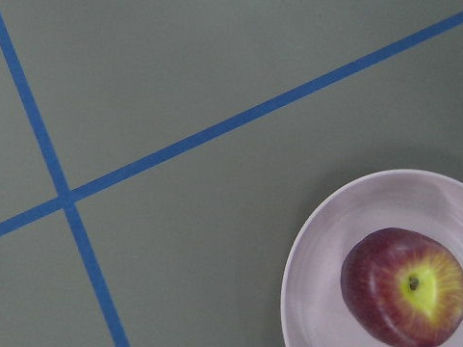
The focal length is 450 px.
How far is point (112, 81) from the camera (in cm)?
37.9
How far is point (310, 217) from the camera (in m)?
0.334
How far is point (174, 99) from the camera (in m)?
0.378
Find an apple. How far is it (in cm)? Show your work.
Position in the image: (404, 283)
Edges: (364, 328), (445, 248)
Size in the image = √((445 - 364)² + (328 - 248)²) = 114 px
Real size ≈ 7.5 cm
Depth = focal length · real size / size in the image = 450 · 7.5 / 114 = 29.6 cm
